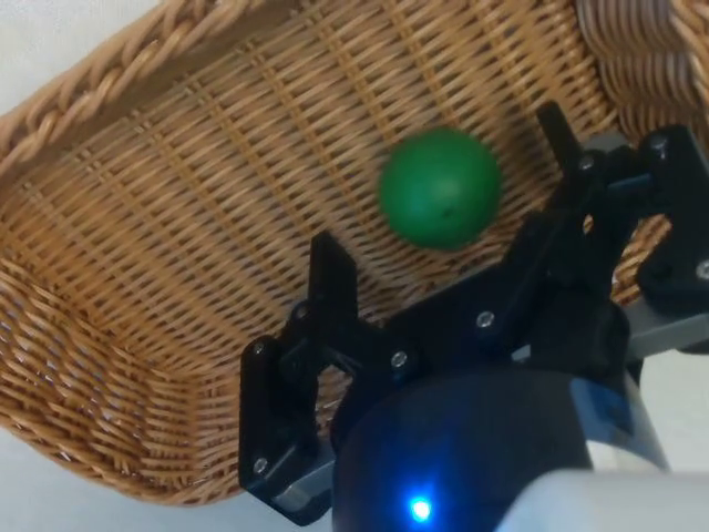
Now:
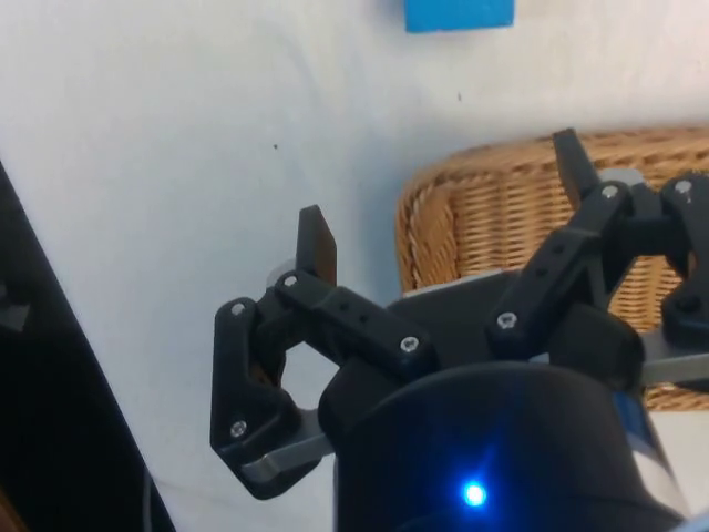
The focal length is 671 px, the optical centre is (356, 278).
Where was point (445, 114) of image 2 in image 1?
out of view
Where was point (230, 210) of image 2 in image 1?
out of view
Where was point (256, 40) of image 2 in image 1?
out of view
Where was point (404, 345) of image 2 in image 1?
moved
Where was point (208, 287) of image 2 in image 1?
out of view
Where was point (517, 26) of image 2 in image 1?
out of view
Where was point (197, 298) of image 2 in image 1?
out of view
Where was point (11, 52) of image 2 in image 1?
out of view
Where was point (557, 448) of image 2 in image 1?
on the gripper
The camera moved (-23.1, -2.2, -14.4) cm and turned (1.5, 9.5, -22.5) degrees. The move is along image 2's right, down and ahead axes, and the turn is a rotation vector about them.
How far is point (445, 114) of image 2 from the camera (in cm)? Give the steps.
Same point in image 1: out of view, so can't triangulate
Depth by eye ≈ 38.7 cm
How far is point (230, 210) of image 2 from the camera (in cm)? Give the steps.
Same point in image 1: out of view, so can't triangulate
Depth by eye ≈ 43.7 cm
